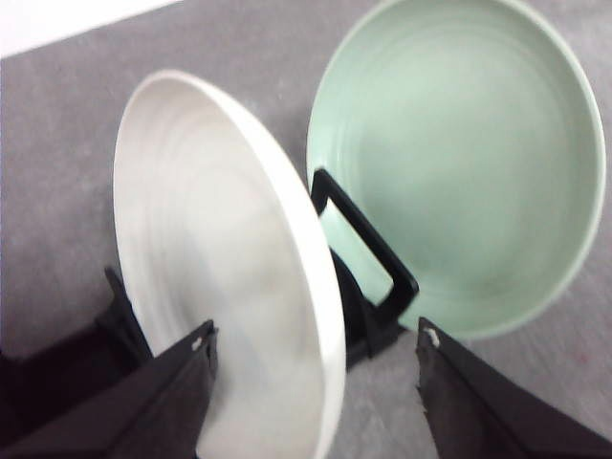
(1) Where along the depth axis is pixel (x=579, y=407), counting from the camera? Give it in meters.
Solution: 0.30 m
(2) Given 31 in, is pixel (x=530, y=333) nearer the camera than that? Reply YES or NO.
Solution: YES
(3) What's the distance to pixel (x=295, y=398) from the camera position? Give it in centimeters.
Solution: 20 cm
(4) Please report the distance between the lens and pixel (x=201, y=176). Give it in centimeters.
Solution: 24 cm
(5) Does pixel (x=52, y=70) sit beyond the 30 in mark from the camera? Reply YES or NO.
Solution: NO
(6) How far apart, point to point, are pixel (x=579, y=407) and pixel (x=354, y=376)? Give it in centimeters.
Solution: 15 cm
